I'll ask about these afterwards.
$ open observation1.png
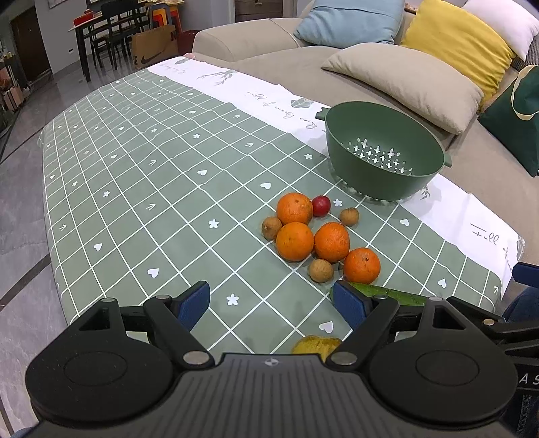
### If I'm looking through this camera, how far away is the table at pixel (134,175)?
around 0.383 m

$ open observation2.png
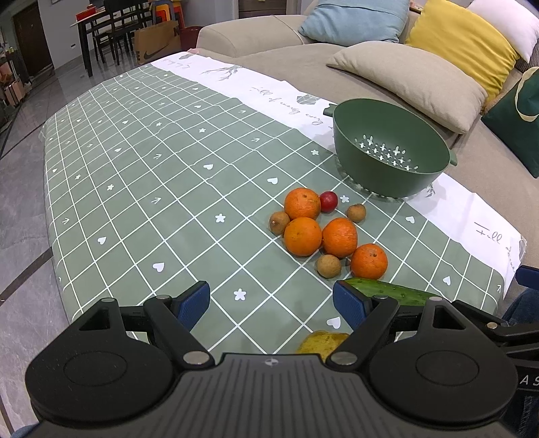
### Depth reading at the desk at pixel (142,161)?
around 0.390 m

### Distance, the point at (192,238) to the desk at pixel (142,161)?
around 0.198 m

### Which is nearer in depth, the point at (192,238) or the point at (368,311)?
the point at (368,311)

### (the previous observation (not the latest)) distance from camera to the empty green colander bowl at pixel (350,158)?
around 0.302 m

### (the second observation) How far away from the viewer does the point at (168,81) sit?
around 0.591 m

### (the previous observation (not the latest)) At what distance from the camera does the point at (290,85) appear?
around 0.588 m

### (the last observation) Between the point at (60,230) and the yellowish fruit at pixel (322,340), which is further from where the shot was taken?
the point at (60,230)

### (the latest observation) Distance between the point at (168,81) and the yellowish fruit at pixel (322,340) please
around 0.726 m

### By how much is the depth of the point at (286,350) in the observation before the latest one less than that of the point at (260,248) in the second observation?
0.065 m

